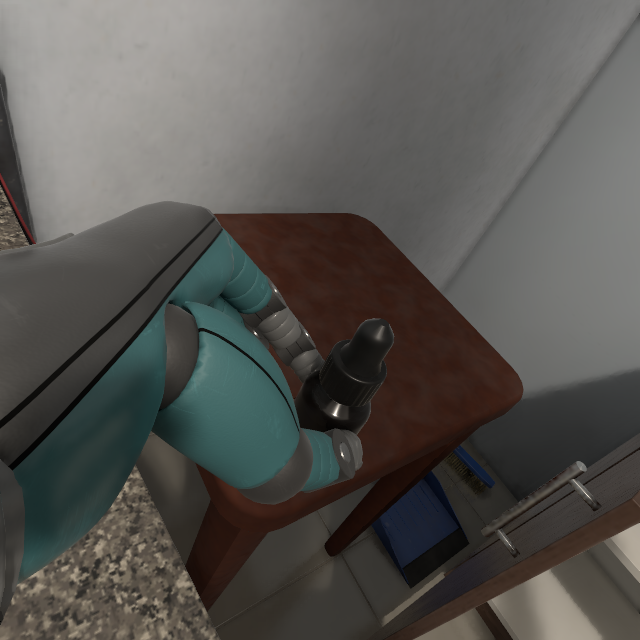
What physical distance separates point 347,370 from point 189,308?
0.262 feet

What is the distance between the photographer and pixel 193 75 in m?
0.58

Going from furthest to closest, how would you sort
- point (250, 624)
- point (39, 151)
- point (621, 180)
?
point (621, 180)
point (250, 624)
point (39, 151)

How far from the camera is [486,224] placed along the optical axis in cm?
131.2

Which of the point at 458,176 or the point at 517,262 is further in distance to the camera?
the point at 517,262

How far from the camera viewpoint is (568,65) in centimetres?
97.8

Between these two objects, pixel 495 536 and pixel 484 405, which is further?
pixel 495 536

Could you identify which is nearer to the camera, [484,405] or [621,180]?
[484,405]

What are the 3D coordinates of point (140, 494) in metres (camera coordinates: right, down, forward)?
(-0.115, 0.112, 0.287)

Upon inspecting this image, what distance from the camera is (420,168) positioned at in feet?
3.17

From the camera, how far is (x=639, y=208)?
1.03 metres

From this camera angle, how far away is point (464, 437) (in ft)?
2.32

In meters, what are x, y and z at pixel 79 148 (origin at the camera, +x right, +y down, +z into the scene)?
(-0.308, -0.220, 0.574)

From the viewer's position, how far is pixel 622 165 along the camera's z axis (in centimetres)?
104.3

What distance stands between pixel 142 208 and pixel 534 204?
1.30 m

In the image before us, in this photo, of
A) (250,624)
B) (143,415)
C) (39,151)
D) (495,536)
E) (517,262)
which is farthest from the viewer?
(517,262)

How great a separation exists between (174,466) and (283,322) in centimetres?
102.7

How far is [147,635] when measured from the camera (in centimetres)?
23.8

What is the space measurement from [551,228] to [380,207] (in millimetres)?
520

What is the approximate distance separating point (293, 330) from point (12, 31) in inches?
20.08

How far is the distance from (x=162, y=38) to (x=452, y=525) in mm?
1272

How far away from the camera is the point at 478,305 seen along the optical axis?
4.576 ft

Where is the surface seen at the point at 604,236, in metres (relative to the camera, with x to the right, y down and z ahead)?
(0.695, -0.204, 1.093)
